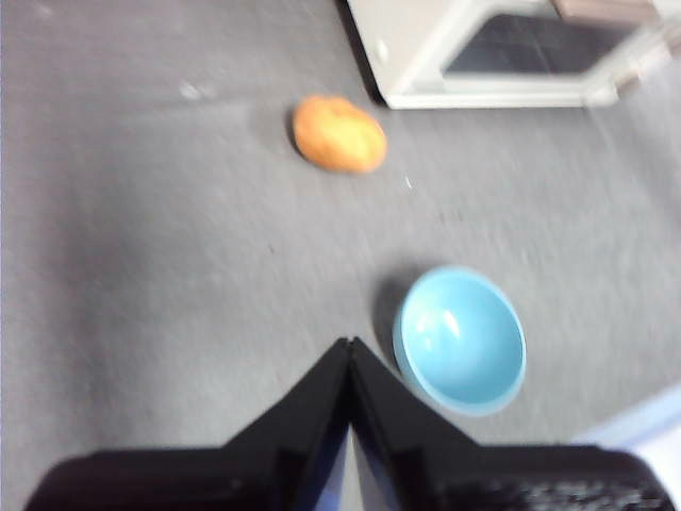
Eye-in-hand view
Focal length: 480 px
Looking at the image, how far left or right of the fingertips is the blue bowl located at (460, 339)? -> right: 10.4 centimeters
Left or right of the claw is the potato? -> left
Along the gripper's axis, how far is the blue bowl ahead of the jaws? -> 29.2 centimeters
Forward distance along the approach axis, fingertips to the potato? -> 34.7 centimeters
